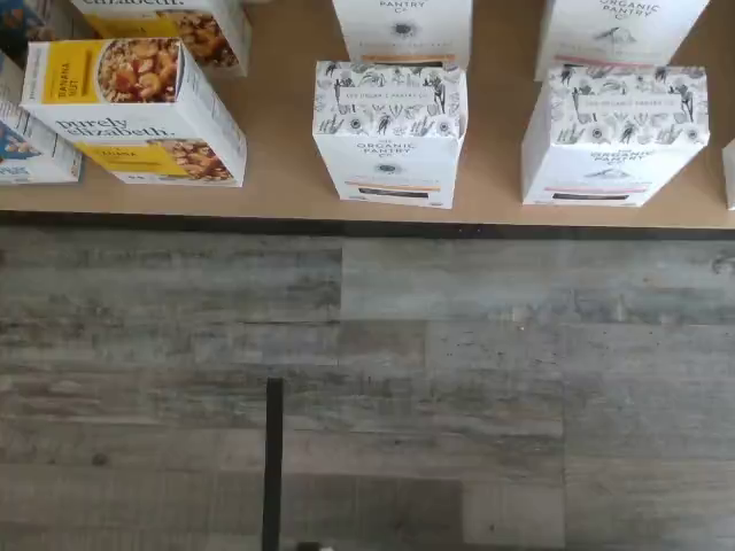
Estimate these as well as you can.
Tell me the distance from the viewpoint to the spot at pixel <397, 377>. The spot at pixel <397, 377> sits about 77.1 centimeters away.
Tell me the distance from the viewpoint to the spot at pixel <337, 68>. The spot at pixel <337, 68> sits about 56.4 centimeters away.
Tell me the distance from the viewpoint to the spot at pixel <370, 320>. The spot at pixel <370, 320> sits about 78.6 centimeters away.
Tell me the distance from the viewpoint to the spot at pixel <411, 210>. The spot at pixel <411, 210> sits about 73.0 centimeters away.
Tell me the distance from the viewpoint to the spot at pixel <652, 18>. The spot at pixel <652, 18> sits about 59.7 centimeters away.
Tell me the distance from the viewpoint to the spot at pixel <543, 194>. The spot at pixel <543, 194> sits about 68.1 centimeters away.
